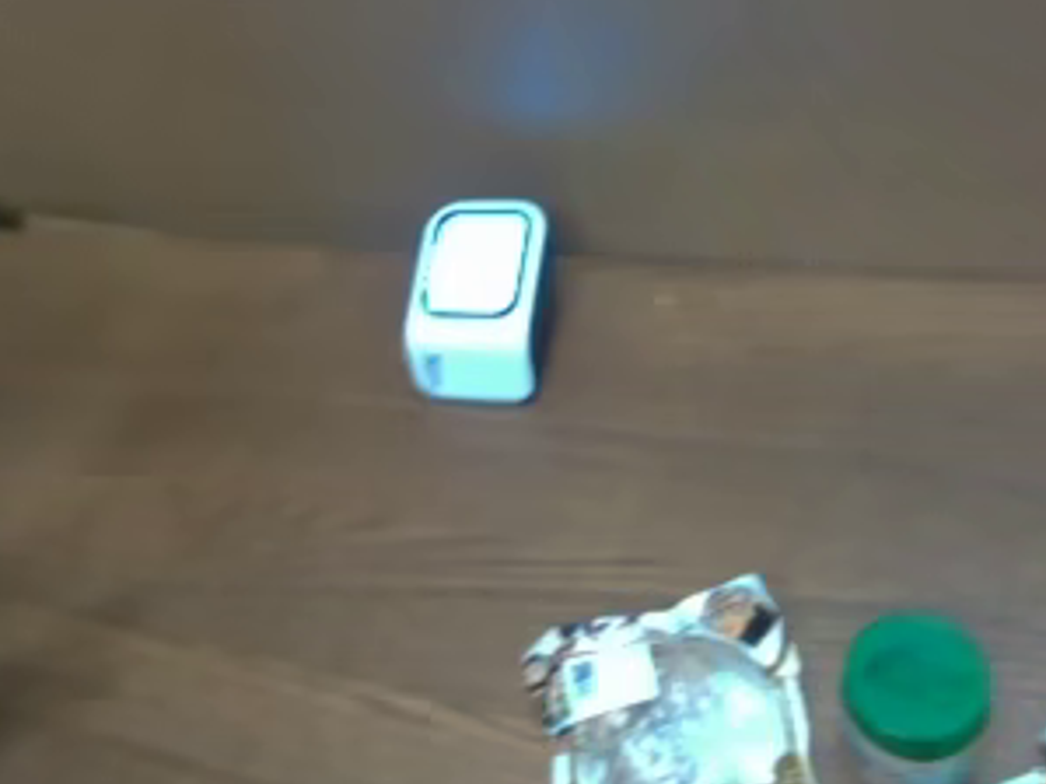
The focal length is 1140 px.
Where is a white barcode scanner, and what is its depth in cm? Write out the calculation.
Position in the image: (474, 334)
Endpoints: (475, 201), (475, 400)
Apparent size = 400 - 201 = 199 px
Physical size ≈ 14.3 cm
Distance = focal length · physical size / apparent size = 1140 · 14.3 / 199 = 81.9 cm
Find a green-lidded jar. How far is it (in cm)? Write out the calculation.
Position in the image: (914, 673)
Endpoints: (844, 708), (991, 708)
Apparent size = 991 - 844 = 147 px
Physical size ≈ 6.3 cm
Distance = focal length · physical size / apparent size = 1140 · 6.3 / 147 = 48.9 cm
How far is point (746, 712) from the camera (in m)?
0.595
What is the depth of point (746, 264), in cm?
83.3
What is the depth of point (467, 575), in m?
0.735
